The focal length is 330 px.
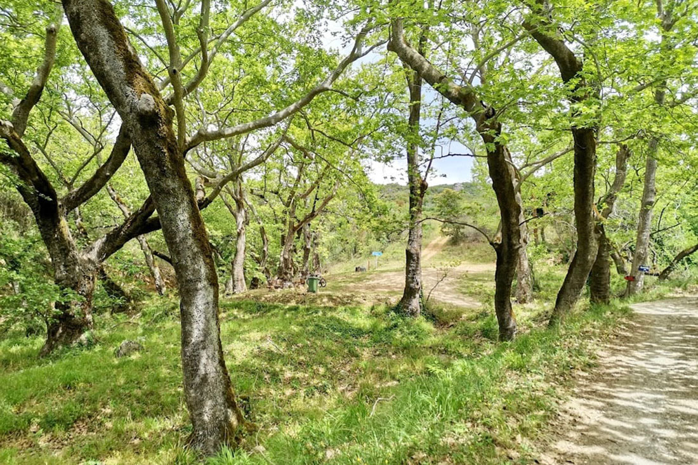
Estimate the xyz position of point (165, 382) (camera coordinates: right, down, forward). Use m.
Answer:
(-3.26, 2.66, 5.80)

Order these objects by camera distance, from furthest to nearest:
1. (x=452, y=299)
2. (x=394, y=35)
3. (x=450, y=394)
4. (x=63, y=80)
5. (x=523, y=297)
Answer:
(x=452, y=299)
(x=523, y=297)
(x=63, y=80)
(x=394, y=35)
(x=450, y=394)

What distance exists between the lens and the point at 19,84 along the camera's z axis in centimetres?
789

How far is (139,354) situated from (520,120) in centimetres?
858

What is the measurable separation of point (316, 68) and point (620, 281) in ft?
57.6

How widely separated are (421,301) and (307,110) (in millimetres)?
7854

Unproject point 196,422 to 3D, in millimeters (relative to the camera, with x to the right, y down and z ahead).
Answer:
(-1784, 2226, 3822)

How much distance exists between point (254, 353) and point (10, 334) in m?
8.97

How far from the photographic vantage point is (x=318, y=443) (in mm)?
3590

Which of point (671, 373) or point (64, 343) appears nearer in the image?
point (671, 373)

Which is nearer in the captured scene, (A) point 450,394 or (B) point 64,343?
(A) point 450,394

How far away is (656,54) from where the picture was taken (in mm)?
5129

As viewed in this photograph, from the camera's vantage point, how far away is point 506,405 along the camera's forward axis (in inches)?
139

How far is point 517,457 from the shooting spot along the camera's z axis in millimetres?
2789

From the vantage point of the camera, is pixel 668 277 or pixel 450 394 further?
pixel 668 277

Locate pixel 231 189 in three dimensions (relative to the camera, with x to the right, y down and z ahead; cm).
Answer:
(-586, -213, 1636)

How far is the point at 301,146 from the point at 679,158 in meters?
8.91

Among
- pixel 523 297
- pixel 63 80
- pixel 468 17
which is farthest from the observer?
pixel 523 297

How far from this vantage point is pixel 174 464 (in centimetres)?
370

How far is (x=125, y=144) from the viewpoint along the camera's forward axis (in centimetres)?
684

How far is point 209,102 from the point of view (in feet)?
41.1

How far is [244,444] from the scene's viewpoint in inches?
159

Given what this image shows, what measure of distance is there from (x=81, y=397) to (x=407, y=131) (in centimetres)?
759
